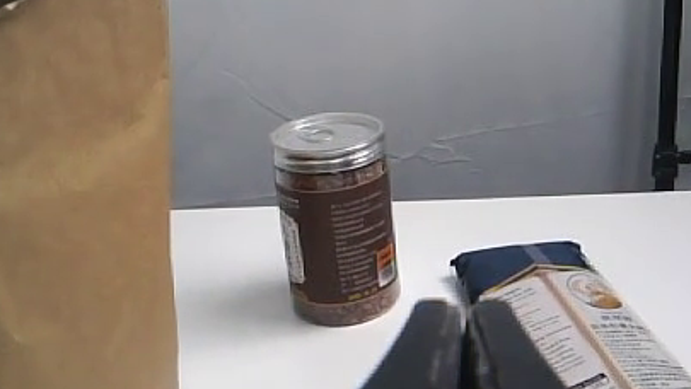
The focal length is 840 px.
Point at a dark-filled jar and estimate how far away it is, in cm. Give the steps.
Pixel: (336, 222)
Edge pixels: (324, 113), (348, 325)
Size in the image = √((348 − 324)² + (325 − 113)²) = 213 px
True size ≈ 14.0 cm
Depth = focal length × true size / size in the image = 840 × 14.0 / 213 = 55.2 cm
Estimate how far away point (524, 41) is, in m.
0.93
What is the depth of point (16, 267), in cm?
31.1
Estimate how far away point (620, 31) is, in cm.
92.2
